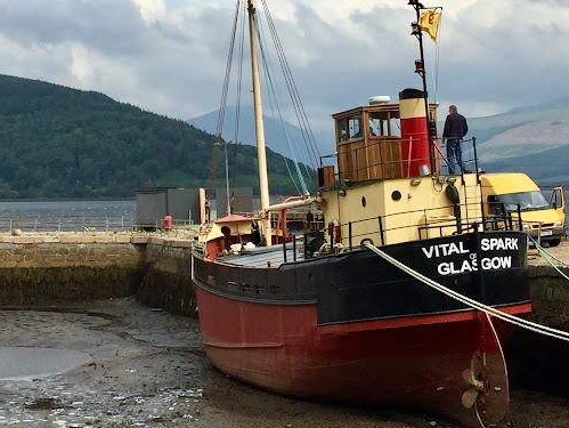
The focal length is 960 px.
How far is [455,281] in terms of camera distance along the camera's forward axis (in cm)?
1636

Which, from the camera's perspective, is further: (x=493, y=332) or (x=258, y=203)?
(x=258, y=203)

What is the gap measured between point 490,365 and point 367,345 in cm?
215

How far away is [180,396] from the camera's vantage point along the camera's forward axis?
2009cm

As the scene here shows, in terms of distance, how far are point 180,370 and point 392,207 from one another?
7.73 meters

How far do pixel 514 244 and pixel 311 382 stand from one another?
465cm

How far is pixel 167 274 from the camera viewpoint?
113ft

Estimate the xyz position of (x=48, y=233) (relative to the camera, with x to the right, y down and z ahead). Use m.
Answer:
(-9.98, 0.82, 40.35)

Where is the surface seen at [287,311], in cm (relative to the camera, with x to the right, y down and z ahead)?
(7, 187, 1851)

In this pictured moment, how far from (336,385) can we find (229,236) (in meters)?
9.59

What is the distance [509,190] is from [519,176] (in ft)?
3.44

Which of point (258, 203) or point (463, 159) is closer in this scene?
point (463, 159)

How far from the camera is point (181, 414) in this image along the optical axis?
18313 millimetres

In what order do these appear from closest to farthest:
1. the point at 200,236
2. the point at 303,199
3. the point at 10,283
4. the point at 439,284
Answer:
the point at 439,284, the point at 303,199, the point at 200,236, the point at 10,283

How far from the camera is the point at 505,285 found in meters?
16.7

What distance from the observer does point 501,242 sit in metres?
16.6

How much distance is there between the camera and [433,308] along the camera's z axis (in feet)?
53.5

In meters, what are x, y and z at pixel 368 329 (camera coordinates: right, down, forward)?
(1.47, 2.01, 16.75)

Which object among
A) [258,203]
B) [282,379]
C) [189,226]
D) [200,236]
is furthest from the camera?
[258,203]

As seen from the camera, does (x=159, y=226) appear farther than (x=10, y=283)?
Yes

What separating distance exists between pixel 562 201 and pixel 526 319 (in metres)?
10.3

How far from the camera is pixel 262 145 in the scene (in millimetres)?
25634

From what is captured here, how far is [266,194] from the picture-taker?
25.9 meters
